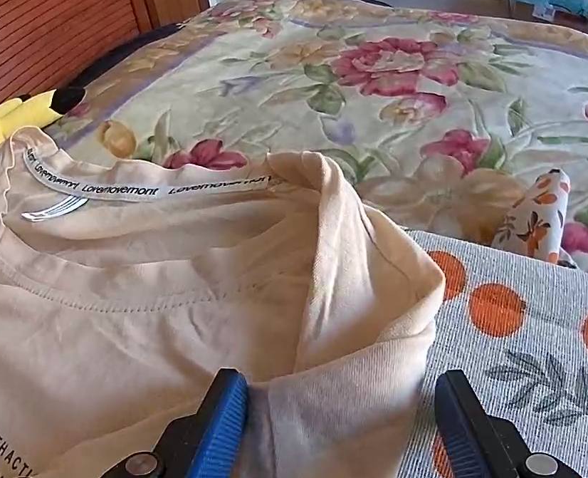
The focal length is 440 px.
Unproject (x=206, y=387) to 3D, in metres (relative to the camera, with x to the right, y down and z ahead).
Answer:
(-0.026, 0.043, 0.123)

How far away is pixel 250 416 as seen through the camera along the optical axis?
0.11 m

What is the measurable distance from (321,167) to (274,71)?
71.8cm

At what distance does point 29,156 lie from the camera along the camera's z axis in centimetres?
23.2

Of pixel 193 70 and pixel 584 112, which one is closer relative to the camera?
pixel 584 112

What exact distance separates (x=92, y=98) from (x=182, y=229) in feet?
2.41

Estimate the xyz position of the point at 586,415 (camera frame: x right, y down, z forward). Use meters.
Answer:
(0.084, 0.051, 0.100)

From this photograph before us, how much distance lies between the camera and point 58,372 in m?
0.13

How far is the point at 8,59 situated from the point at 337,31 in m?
0.74

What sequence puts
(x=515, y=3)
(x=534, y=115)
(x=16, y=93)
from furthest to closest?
(x=515, y=3)
(x=16, y=93)
(x=534, y=115)

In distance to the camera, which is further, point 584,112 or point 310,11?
point 310,11

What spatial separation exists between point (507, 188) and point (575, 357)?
0.47 meters

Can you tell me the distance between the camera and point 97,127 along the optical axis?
69.1cm

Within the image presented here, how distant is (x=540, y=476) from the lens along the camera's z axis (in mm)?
64

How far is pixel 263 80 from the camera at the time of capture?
0.78 m

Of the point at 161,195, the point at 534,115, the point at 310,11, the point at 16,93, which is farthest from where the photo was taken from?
the point at 310,11

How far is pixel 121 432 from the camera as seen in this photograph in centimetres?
11.4

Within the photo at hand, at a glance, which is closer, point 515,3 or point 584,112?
point 584,112

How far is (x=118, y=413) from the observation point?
0.397ft

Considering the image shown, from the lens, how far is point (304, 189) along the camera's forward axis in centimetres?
16.1

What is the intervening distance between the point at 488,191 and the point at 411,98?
24.9 cm

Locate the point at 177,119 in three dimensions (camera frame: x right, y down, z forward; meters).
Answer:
(-0.195, -0.199, 0.701)

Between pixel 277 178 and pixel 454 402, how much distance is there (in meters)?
0.10
